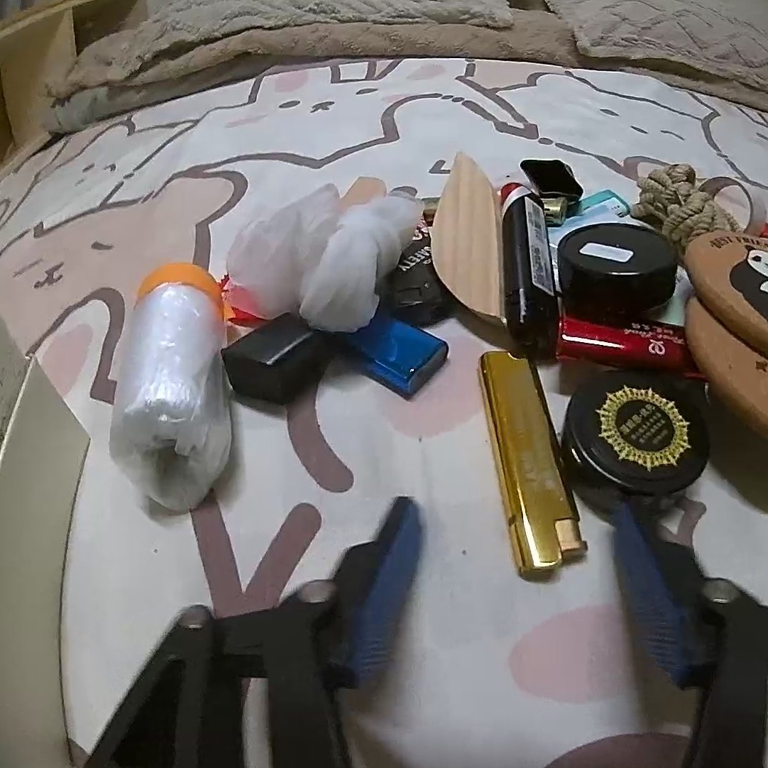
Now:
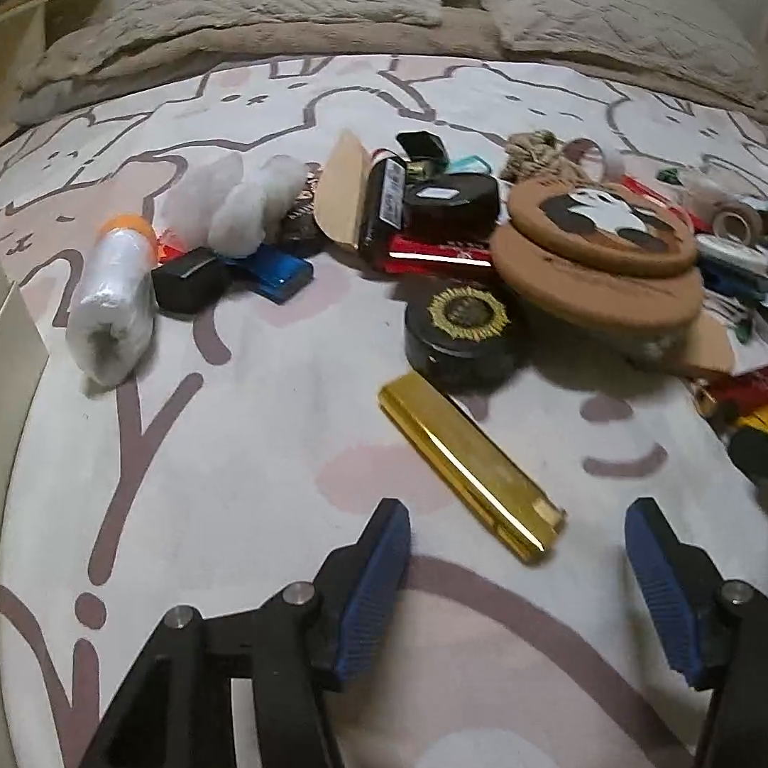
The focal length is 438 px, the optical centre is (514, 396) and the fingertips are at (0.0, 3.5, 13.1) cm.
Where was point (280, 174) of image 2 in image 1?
[388, 217]
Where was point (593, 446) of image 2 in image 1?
out of view
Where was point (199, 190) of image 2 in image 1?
[285, 240]
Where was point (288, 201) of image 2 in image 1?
[400, 250]
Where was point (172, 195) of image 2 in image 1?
[241, 238]
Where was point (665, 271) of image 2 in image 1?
out of view
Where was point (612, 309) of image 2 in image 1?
out of view
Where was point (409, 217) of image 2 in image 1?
[567, 280]
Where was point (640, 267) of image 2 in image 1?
out of view
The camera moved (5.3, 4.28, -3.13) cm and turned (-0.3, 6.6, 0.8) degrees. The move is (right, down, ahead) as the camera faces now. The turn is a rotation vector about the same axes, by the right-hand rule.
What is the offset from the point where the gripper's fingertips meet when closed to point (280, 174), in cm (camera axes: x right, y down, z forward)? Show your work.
Match in image 1: (388, 217)
Lens distortion: too large to triangulate
Depth by eye ≈ 18.2 cm
Right of the camera ≈ -12.2 cm
Down from the camera ≈ -11.5 cm
Offset = (right, down, depth) - fingertips = (-12.2, -11.5, 18.2) - (0.0, 3.5, 13.1) = (-12.2, -15.0, 5.1) cm
Would closing now pinch that exact spot? no
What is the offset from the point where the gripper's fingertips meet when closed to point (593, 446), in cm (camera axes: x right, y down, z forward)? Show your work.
Match in image 1: out of view, so can't triangulate
Depth by eye ≈ 15.9 cm
Right of the camera = (x - centre x) * depth / focal length = (593 - 514) * 15.9 / 438 = 2.9 cm
Down from the camera = (y - centre y) * depth / focal length = (446 - 396) * 15.9 / 438 = 1.8 cm
Offset = (right, down, depth) - fingertips = (2.9, 1.8, 15.9) - (0.0, 3.5, 13.1) = (2.9, -1.7, 2.8) cm
Would closing now pinch that exact spot? no
